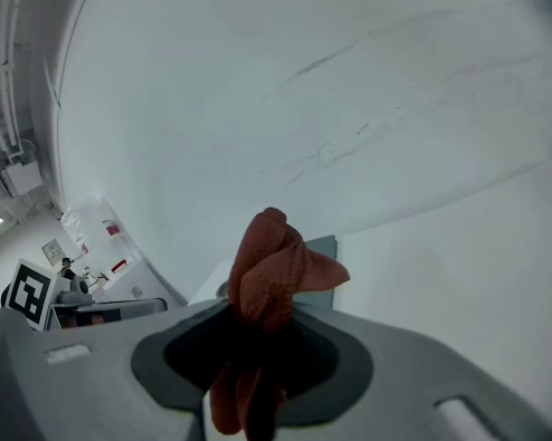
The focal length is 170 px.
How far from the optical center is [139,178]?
1.663 ft

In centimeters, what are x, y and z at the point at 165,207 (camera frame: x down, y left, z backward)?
(-4.9, 39.8, -52.9)

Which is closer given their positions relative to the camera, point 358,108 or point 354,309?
point 354,309

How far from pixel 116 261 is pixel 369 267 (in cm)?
121.3

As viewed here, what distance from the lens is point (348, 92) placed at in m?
0.243

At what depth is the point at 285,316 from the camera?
88 mm

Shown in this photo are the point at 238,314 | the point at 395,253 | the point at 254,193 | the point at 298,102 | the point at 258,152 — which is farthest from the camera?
the point at 254,193

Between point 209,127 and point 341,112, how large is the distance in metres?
0.283

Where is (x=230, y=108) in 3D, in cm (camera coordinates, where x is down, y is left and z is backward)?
(-23.9, 8.9, -30.9)

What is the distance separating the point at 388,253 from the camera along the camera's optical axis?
254 mm

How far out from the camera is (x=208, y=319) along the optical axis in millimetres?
75

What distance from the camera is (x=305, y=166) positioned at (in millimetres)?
330

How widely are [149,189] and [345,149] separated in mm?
643

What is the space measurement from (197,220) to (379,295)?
0.506 metres

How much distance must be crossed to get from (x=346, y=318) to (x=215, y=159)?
406mm

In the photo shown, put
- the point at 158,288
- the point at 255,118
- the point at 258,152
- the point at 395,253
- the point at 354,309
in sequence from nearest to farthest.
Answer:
1. the point at 354,309
2. the point at 395,253
3. the point at 255,118
4. the point at 258,152
5. the point at 158,288

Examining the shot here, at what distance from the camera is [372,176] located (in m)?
0.299

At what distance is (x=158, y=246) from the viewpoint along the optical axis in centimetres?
69.4

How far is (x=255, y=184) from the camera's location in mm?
383

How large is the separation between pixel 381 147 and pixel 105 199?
4.241 feet

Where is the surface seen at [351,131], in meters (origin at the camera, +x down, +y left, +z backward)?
(-0.157, -0.138, -0.274)

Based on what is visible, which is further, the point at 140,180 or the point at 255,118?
the point at 140,180

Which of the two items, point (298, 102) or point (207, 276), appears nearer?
point (298, 102)
